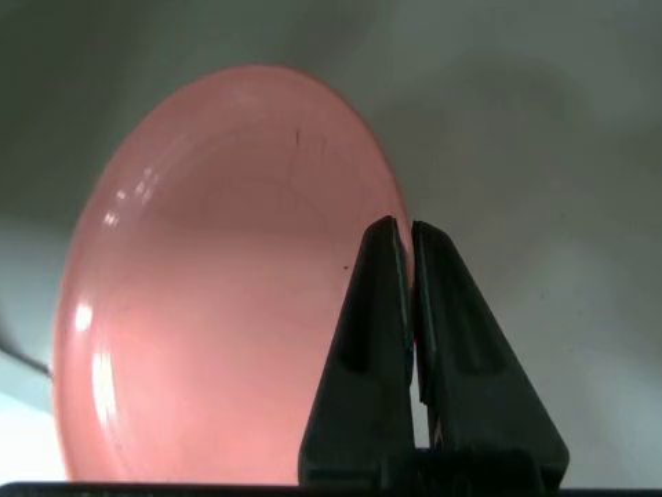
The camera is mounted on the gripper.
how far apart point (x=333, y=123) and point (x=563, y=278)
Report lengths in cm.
18.2 centimeters

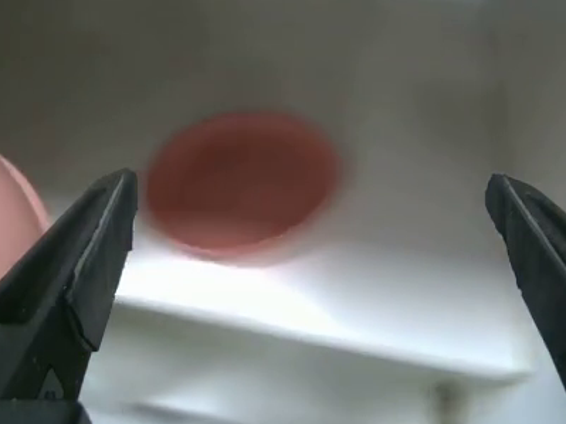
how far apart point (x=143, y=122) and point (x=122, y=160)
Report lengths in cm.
5.5 centimeters

